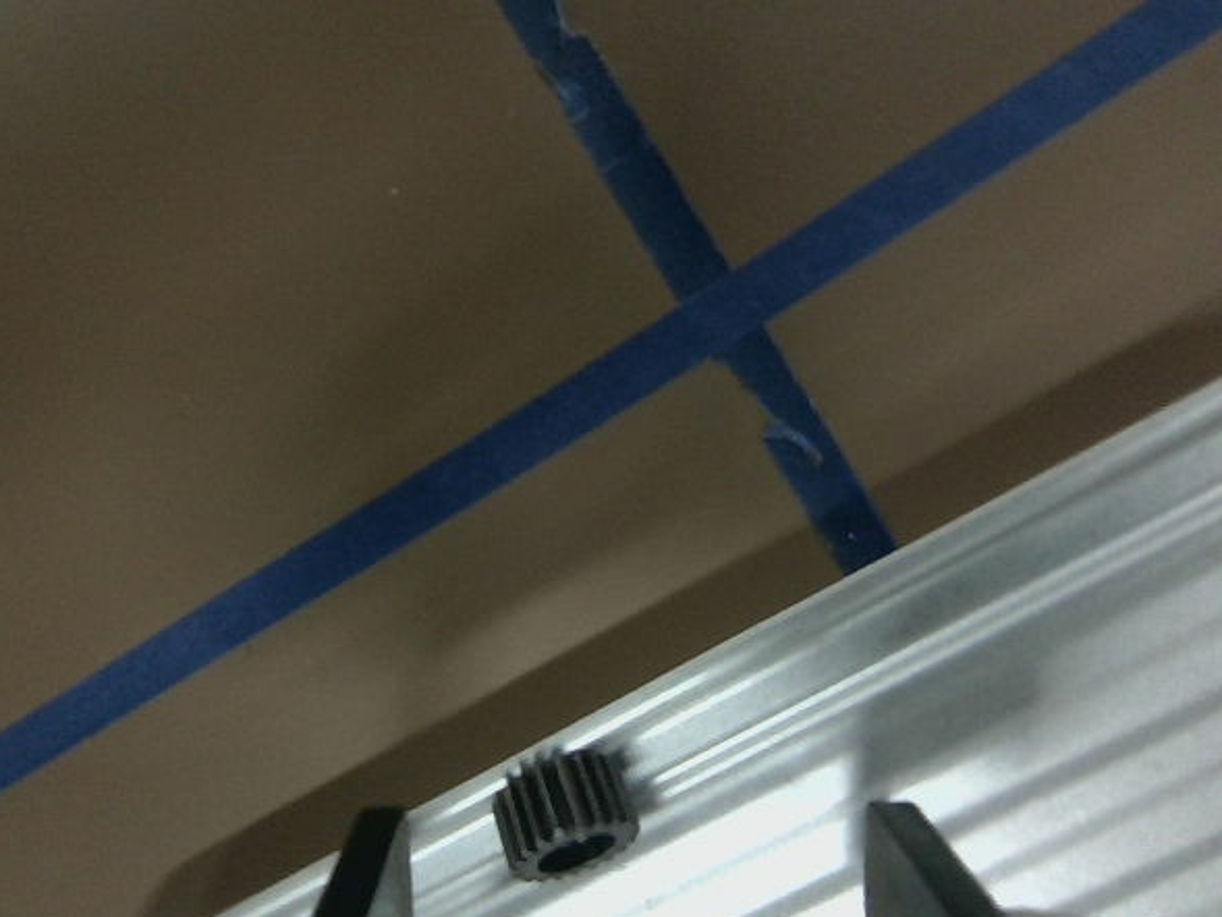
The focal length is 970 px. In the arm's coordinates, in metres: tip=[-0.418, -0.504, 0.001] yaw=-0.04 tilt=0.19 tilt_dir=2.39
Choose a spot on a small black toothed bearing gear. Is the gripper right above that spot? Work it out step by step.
Small black toothed bearing gear: pixel (565, 814)
Spot straight below the gripper: (633, 845)
Offset right in the picture ≈ -0.008 m
Offset up in the picture ≈ 0.010 m
Picture right, in the arm's axes = (cos(yaw), sin(yaw)) = (cos(-0.04), sin(-0.04)) = (0.999, -0.040)
Picture up, in the arm's axes = (-sin(yaw), cos(yaw)) = (0.040, 0.999)
Move = offset right × picture right + offset up × picture up = -0.008 × (0.999, -0.040) + 0.010 × (0.040, 0.999) = (-0.008, 0.010) m
New position = tip + move = (-0.418, -0.504) + (-0.008, 0.010) = (-0.426, -0.494) m
Distance to move = √((-0.008)² + 0.010²) = 0.013 m
Lined up (within 0.02 m)? 0.013 < 0.02, so yes
